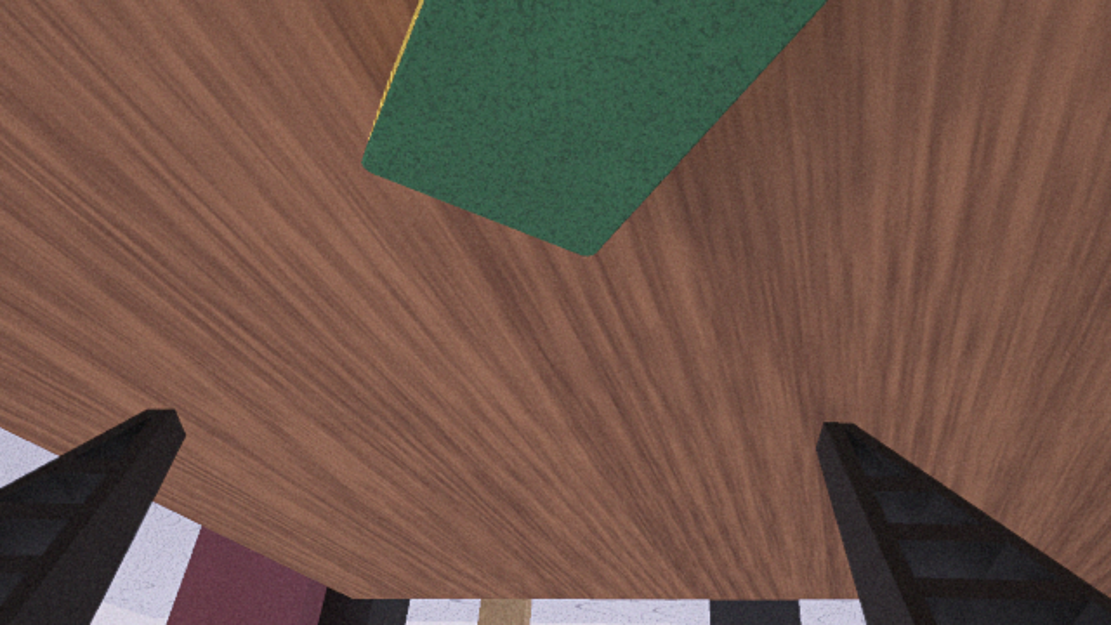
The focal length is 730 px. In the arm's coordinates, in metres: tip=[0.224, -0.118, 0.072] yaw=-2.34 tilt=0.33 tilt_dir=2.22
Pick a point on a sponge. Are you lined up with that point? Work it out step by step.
Sponge: pixel (566, 103)
Going straight down, the gripper lands at: (551, 29)
Offset right in the picture ~ 0.003 m
Offset up in the picture ~ -0.019 m
Picture right, in the arm's axes = (cos(yaw), sin(yaw)) = (cos(-2.34), sin(-2.34)) = (-0.696, -0.718)
Picture up, in the arm's axes = (-sin(yaw), cos(yaw)) = (0.718, -0.696)
Move = offset right * picture right + offset up * picture up = 0.003 * (-0.696, -0.718) + (-0.019) * (0.718, -0.696) = (-0.016, 0.011) m
Target = tip + move = (0.224, -0.118) + (-0.016, 0.011) = (0.208, -0.107) m
Length of the move = sqrt((-0.016)**2 + 0.011**2) = 0.019 m
Lined up (within 0.02 m)? 0.019 < 0.02, so yes
